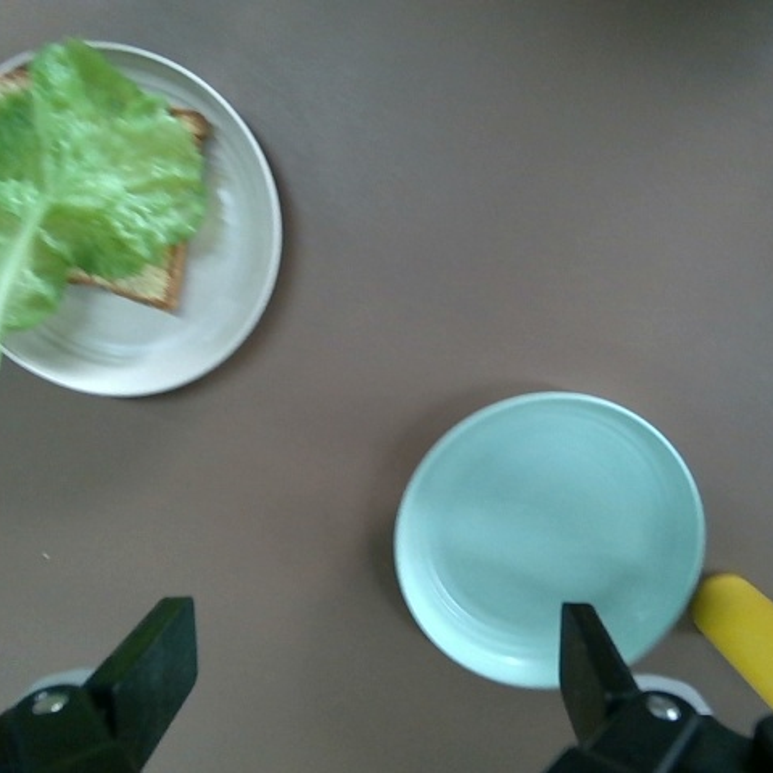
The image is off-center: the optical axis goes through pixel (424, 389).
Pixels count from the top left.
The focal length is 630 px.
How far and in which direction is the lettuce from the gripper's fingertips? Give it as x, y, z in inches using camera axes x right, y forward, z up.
[-6.7, 6.5, 7.0]

